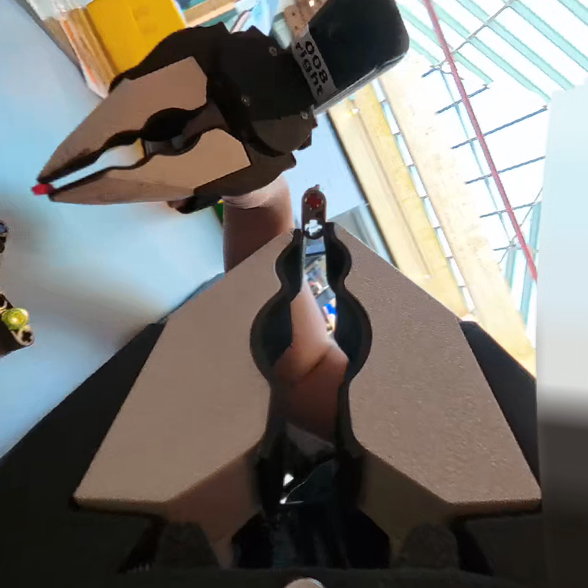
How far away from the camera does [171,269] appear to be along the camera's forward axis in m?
0.446

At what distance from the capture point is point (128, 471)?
7.1 cm

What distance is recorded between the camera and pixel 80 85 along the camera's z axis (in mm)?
438

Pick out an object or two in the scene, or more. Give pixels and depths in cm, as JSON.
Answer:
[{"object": "red pin", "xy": [40, 188], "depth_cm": 21.5}]

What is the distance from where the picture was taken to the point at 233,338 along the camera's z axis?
9.3 centimetres

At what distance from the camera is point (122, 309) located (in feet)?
0.993

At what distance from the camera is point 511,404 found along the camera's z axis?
0.252 feet

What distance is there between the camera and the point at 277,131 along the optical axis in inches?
10.95

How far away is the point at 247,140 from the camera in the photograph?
0.895 ft
